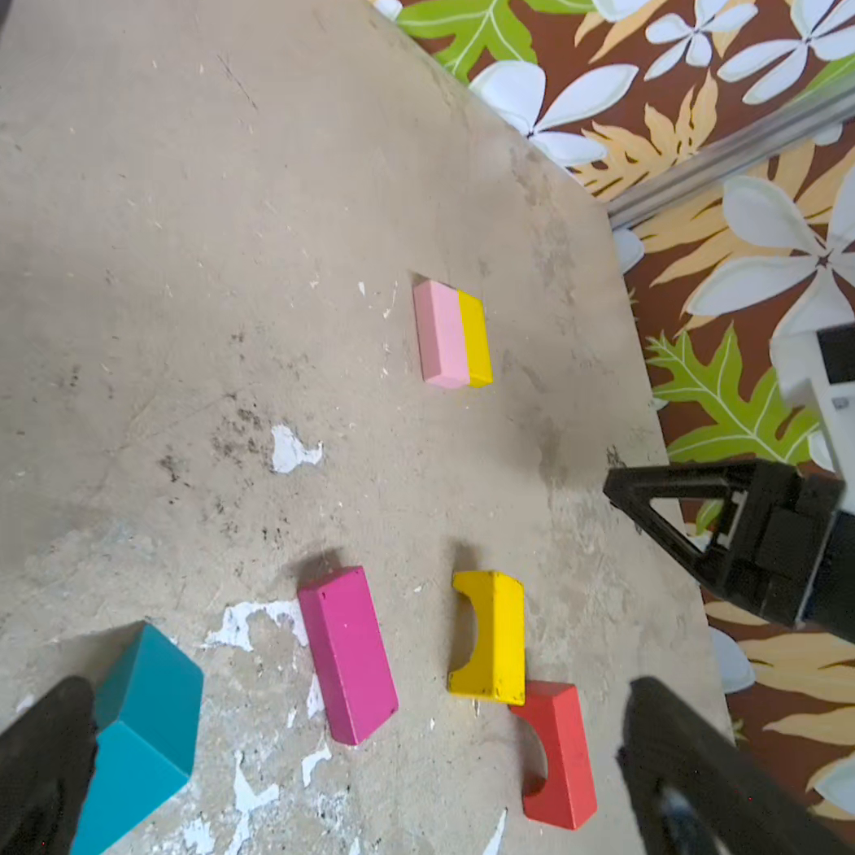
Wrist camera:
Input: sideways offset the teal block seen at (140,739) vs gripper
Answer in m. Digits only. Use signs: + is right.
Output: -0.060
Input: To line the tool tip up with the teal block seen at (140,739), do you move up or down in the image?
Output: down
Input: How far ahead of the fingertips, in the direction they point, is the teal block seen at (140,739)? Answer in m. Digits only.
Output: 0.037
